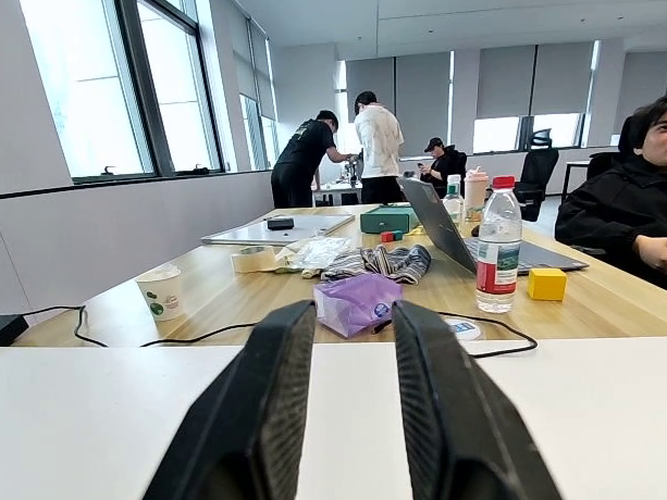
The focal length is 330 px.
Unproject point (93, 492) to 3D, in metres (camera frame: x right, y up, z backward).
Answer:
(-0.200, -0.202, -0.263)

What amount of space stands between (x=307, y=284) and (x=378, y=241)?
437mm

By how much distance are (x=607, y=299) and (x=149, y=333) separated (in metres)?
0.805

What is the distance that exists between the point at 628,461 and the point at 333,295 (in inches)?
14.96

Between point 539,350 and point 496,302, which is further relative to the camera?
point 496,302

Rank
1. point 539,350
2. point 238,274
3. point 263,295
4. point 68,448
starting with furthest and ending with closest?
1. point 238,274
2. point 263,295
3. point 539,350
4. point 68,448

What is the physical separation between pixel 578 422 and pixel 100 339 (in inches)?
26.67

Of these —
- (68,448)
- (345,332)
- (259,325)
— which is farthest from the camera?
(345,332)

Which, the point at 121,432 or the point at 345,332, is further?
the point at 345,332

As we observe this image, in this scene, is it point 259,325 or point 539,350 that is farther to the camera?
point 539,350

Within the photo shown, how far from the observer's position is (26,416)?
36.2cm

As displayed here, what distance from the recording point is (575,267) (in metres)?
0.707

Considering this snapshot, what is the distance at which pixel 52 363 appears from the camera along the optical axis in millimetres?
469

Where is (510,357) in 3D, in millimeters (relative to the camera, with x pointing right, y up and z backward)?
(223, -135, -397)

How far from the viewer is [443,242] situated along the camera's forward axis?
87.4cm

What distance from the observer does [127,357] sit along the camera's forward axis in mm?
470

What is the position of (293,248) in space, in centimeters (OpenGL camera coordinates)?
(-11.7, 0.3, -96.9)

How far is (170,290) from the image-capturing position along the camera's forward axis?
2.041 feet

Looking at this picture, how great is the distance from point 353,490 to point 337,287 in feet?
1.024

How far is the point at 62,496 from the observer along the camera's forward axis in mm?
262

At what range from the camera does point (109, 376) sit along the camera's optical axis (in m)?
0.428

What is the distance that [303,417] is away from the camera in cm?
7.5

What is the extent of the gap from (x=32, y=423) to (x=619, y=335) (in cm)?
74.9
